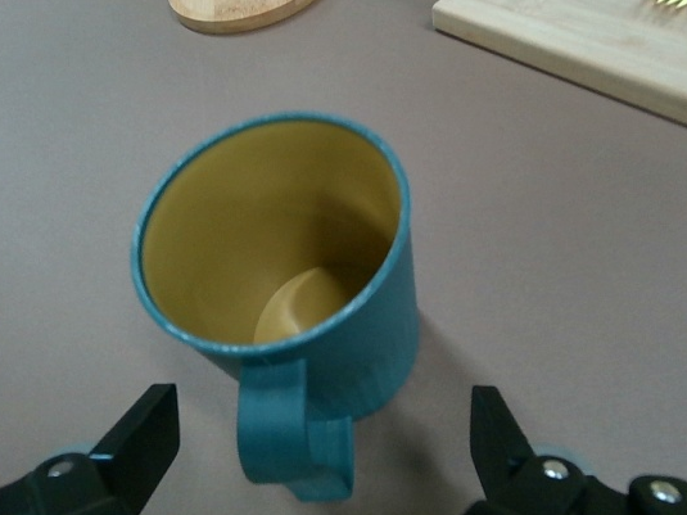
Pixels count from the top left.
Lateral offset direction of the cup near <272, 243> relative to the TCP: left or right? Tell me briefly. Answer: Hmm, left.
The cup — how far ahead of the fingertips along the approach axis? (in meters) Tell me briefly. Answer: 0.050 meters in the pointing direction.
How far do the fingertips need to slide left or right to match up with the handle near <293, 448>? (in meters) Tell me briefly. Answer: Looks like 0.005 meters to the left.
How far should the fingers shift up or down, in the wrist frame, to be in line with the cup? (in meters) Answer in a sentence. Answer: Move 0.051 meters up.
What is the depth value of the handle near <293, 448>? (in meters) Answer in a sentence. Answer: It's 0.121 meters away.
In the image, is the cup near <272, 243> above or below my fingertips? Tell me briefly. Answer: In the image, the cup near <272, 243> is above the fingertips.
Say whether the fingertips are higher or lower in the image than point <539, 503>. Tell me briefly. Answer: The fingertips are higher in the image.
